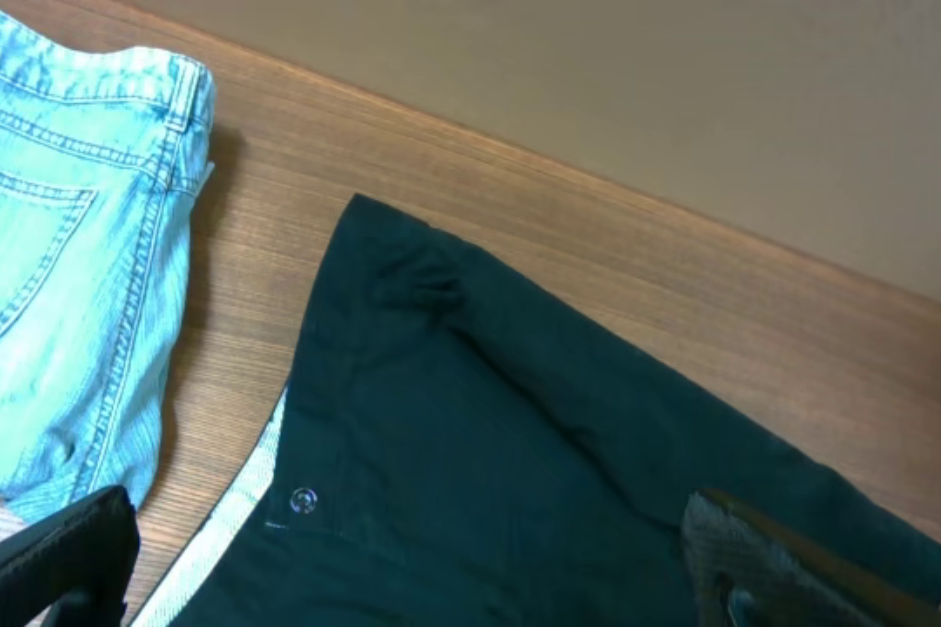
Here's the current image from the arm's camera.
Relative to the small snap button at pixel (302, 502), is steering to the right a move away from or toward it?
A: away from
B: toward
A: away from
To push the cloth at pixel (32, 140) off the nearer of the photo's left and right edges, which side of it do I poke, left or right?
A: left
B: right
B: right
